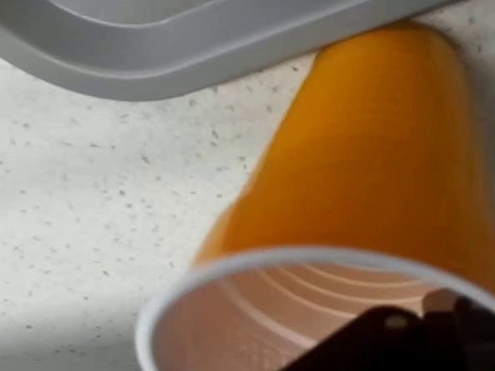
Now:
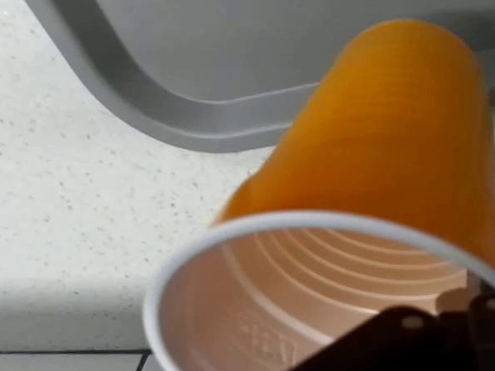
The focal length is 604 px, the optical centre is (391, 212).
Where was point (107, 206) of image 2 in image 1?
[37, 205]
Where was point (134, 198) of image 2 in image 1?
[70, 189]
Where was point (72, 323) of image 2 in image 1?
[34, 366]
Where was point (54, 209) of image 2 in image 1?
out of view
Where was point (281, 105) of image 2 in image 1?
[240, 13]
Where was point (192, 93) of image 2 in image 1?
[111, 15]
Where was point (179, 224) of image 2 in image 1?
[136, 220]
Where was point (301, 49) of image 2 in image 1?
out of view
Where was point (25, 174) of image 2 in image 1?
out of view
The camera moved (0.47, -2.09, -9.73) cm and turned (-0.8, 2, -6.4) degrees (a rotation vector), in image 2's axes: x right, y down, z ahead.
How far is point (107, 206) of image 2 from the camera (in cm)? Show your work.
In image 1: (37, 205)
Lens distortion: small
Corrected for the turn = (37, 205) rotated by (0.8, -2, 6.4) degrees = (11, 155)
Parallax in x = 11 − 107 = -96 px
Pixels from centre = 11 − 391 = -380 px
Depth = (focal length × move right − pixels from centre × move ahead) ÷ parallax = (604 × 0.47 − (-380) × (-9.73)) ÷ (-96) = (283.88 − 3697.4) ÷ (-96) = -3413.52 ÷ (-96) = 35.6 cm
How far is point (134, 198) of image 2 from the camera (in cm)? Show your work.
In image 1: (70, 189)
Lens distortion: small
Corrected for the turn = (70, 189) rotated by (0.8, -2, 6.4) degrees = (47, 142)
Parallax in x = 47 − 134 = -87 px
Pixels from centre = 47 − 391 = -344 px
Depth = (focal length × move right − pixels from centre × move ahead) ÷ parallax = (604 × 0.47 − (-344) × (-9.73)) ÷ (-87) = (283.88 − 3347.12) ÷ (-87) = -3063.24 ÷ (-87) = 35.2 cm
